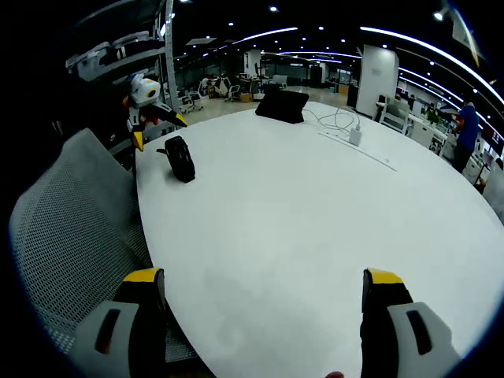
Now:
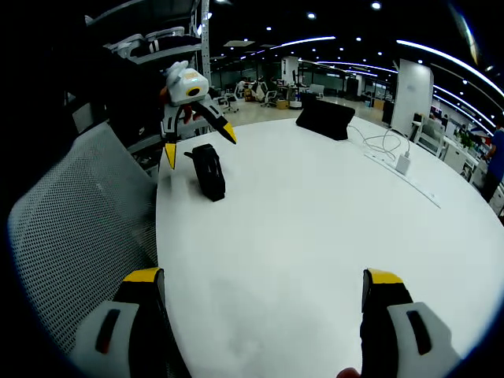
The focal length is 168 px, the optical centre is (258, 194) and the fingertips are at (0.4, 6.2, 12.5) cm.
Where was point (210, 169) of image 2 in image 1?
[181, 155]
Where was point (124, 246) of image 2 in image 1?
[115, 244]
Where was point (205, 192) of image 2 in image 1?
[178, 176]
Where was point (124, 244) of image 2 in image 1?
[115, 242]
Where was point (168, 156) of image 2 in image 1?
[138, 144]
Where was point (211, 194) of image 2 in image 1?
[183, 176]
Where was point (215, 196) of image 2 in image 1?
[186, 177]
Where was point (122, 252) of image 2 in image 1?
[114, 250]
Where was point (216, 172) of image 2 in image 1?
[185, 157]
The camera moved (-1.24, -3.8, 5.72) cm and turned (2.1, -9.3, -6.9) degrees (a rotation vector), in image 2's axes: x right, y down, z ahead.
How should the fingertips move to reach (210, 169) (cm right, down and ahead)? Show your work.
In image 1: (181, 155)
Lens distortion: too large to triangulate
Estimated depth ≈ 28.8 cm
Right of the camera ≈ -8.5 cm
Down from the camera ≈ -4.4 cm
From the fingertips = (right, down, depth) - fingertips = (-8.5, -4.4, 28.8) - (0.4, 6.2, 12.5) = (-8.9, -10.6, 16.3) cm
Between the fingers? no
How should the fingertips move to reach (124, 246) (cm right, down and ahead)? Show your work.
In image 1: (115, 244)
Lens distortion: too large to triangulate
Estimated depth ≈ 17.7 cm
Right of the camera ≈ -19.7 cm
Down from the camera ≈ 7.7 cm
From the fingertips = (right, down, depth) - fingertips = (-19.7, 7.7, 17.7) - (0.4, 6.2, 12.5) = (-20.1, 1.5, 5.2) cm
Between the fingers? no
